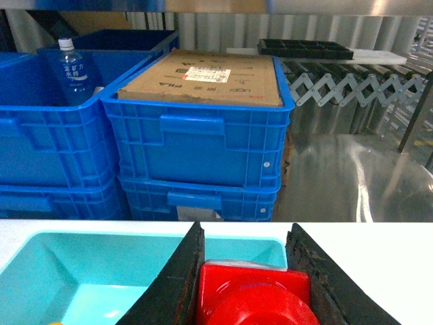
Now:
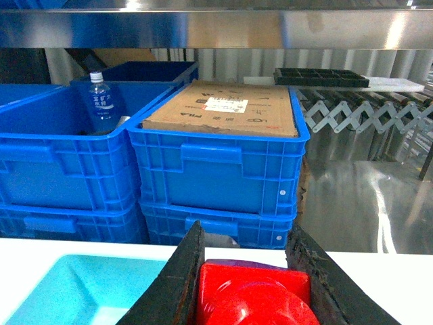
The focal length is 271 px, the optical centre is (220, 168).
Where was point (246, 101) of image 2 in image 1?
[229, 71]
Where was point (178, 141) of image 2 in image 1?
[157, 112]
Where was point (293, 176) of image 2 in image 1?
[277, 147]
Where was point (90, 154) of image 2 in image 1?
[61, 126]
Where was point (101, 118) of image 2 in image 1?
[75, 90]
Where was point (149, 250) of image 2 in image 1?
[130, 226]
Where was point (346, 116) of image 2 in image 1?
[329, 89]
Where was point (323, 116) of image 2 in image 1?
[307, 89]
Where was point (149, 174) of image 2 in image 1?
[128, 148]
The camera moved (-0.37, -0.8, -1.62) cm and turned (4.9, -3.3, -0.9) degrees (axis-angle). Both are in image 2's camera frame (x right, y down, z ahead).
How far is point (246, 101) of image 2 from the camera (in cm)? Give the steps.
In image 1: (229, 71)
Lens distortion: small
With the camera's turn undone = (229, 71) rotated by (-4.9, 3.3, 0.9) degrees = (246, 96)
Disparity in y = 96 − 101 = -5 px, too small to triangulate
Depth ≈ 66.9 cm
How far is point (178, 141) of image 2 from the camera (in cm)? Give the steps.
In image 1: (157, 112)
Lens distortion: small
With the camera's turn undone = (157, 112) rotated by (-4.9, 3.3, 0.9) degrees = (175, 135)
Disparity in y = 135 − 141 = -6 px, too small to triangulate
Depth ≈ 46.8 cm
